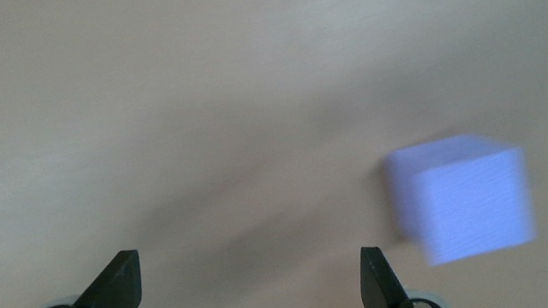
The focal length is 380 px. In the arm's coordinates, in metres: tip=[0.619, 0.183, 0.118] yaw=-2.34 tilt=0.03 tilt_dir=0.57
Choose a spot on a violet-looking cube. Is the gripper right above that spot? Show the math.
Violet-looking cube: pixel (459, 187)
Spot straight below the gripper: (264, 180)
Offset right in the image ≈ 0.122 m
Offset up in the image ≈ 0.009 m
Image right, in the arm's axes = (cos(yaw), sin(yaw)) = (cos(-2.34), sin(-2.34)) = (-0.696, -0.718)
Image up, in the arm's axes = (-sin(yaw), cos(yaw)) = (0.718, -0.696)
Move = offset right × image right + offset up × image up = 0.122 × (-0.696, -0.718) + 0.009 × (0.718, -0.696) = (-0.078, -0.094) m
Target = tip + move = (0.619, 0.183) + (-0.078, -0.094) = (0.541, 0.089) m
Length of the move = √((-0.078)² + (-0.094)²) = 0.122 m
Lined up (within 0.02 m)? 0.122 ≥ 0.02, so no
